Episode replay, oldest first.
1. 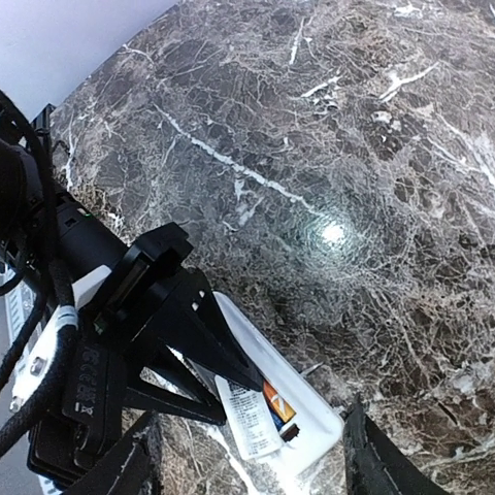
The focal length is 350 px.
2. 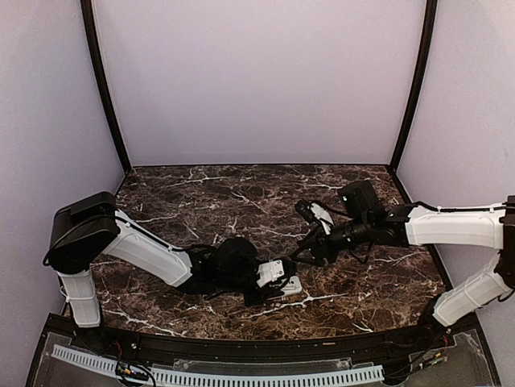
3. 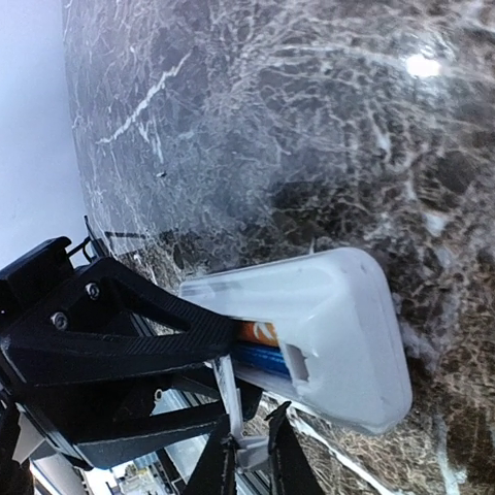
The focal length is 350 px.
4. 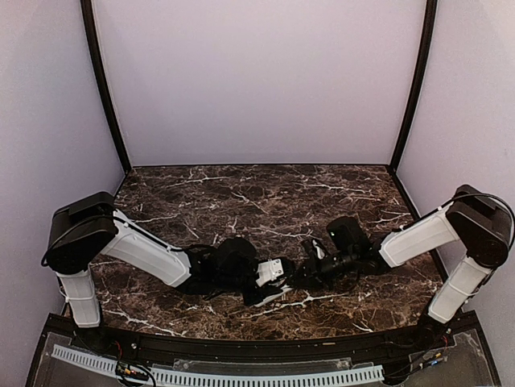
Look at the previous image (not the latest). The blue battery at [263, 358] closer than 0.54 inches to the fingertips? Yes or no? No.
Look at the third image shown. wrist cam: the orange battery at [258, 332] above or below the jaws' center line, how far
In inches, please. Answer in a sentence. Jog 0.6 inches up.
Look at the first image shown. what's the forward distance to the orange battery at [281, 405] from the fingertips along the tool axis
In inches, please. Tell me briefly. 2.7 inches ahead.
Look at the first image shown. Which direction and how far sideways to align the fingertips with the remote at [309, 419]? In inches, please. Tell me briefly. About 1.3 inches to the right.
